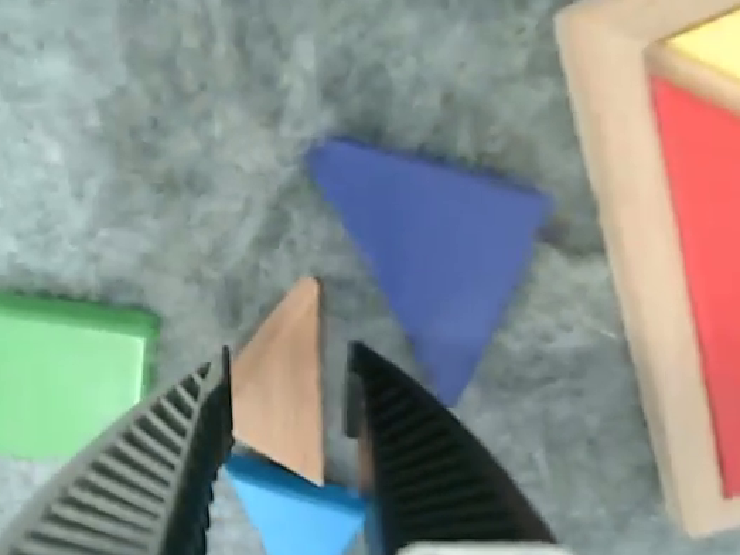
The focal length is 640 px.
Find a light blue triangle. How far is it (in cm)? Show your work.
Location: (299, 525)
Edge pixels: (260, 535), (346, 488)
Size in pixels = sqrt((346 - 260)**2 + (535 - 488)**2) = 98 px
Real size ~ 2.1 cm
Depth = focal length * real size / size in pixels = 640 * 2.1 / 98 = 13.7 cm
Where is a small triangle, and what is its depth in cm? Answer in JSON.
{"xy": [283, 401], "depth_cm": 12.5}
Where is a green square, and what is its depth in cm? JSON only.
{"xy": [55, 371], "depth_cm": 11.9}
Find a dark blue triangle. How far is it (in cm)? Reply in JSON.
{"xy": [436, 245], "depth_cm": 10.6}
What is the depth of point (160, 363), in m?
0.13
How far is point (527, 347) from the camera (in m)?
0.12
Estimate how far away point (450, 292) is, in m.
0.11
